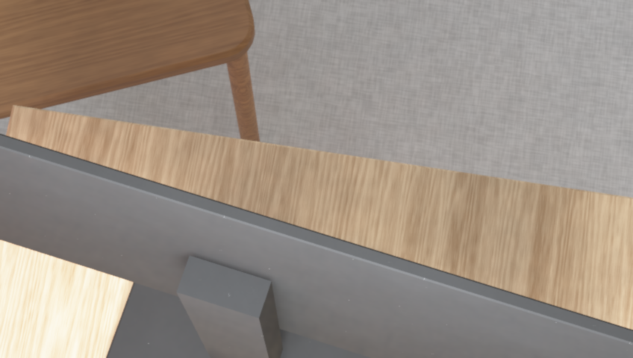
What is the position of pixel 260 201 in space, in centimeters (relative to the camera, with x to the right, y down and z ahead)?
(-4.8, 2.0, 115.9)

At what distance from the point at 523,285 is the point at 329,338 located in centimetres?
21.8

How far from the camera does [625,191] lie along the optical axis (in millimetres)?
2048

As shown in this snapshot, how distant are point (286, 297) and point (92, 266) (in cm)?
20.0

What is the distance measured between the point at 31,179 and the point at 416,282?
239mm

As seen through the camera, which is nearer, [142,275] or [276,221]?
[276,221]

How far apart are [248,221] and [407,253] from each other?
430 mm

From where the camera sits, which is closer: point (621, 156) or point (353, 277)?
point (353, 277)

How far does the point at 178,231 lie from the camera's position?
80.7 cm

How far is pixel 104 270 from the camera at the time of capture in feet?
3.38

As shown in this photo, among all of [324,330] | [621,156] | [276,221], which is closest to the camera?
[276,221]

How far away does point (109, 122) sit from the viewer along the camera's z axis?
1.18 meters

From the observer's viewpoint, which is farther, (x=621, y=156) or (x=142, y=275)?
(x=621, y=156)

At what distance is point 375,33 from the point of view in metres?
2.12

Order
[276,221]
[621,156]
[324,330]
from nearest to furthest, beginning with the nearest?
[276,221] < [324,330] < [621,156]

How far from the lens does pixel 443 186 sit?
1.16 metres

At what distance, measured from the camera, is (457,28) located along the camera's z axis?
212.4 centimetres

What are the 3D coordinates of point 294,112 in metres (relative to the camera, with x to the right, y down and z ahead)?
(-0.034, -0.103, 2.085)

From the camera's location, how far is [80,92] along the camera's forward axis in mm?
1612

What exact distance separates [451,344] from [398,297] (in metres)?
0.10

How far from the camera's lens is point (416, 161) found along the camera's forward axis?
2.06 m

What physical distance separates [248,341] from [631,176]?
1223 millimetres

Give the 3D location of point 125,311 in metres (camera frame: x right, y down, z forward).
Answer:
(-0.160, 0.110, 1.122)
